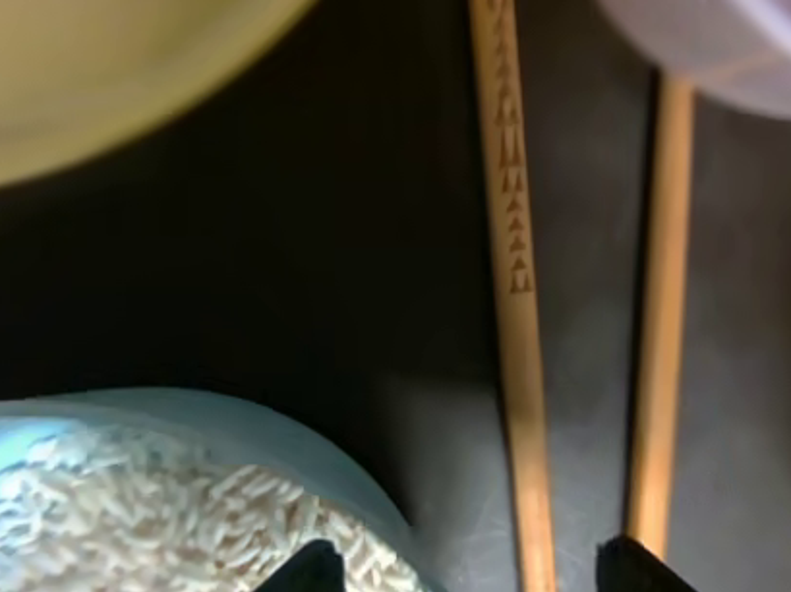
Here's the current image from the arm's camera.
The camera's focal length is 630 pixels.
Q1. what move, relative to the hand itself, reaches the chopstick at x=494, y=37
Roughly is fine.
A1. right: 0 inches; up: 3 inches; forward: 2 inches

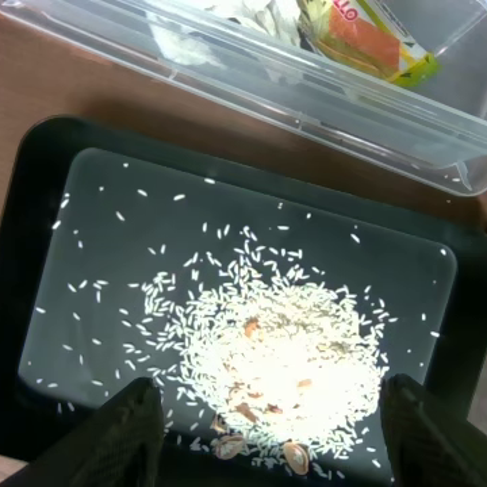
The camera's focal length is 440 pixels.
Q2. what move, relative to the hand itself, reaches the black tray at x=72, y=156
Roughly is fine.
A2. left: 5 inches; up: 0 inches; forward: 7 inches

